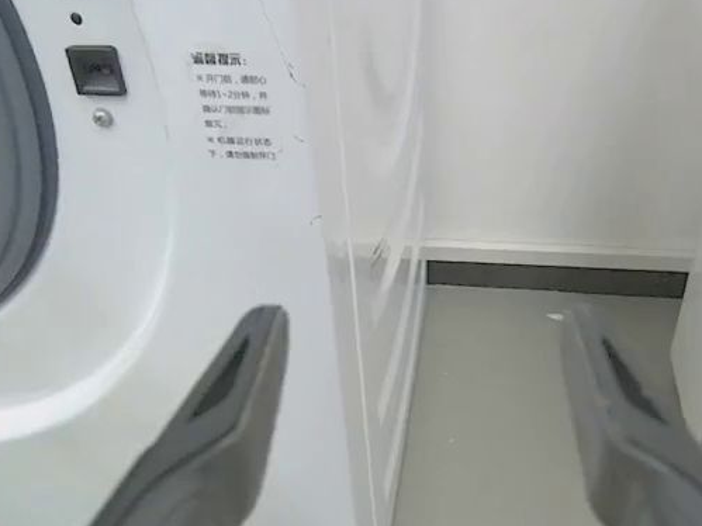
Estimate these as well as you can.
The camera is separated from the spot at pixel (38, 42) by 0.320 m.
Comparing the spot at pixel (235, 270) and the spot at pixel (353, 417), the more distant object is the spot at pixel (353, 417).
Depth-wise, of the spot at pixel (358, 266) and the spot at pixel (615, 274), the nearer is the spot at pixel (358, 266).
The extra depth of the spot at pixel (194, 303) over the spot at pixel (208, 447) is 0.277 m.
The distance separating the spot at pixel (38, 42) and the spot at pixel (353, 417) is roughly 0.256 m.
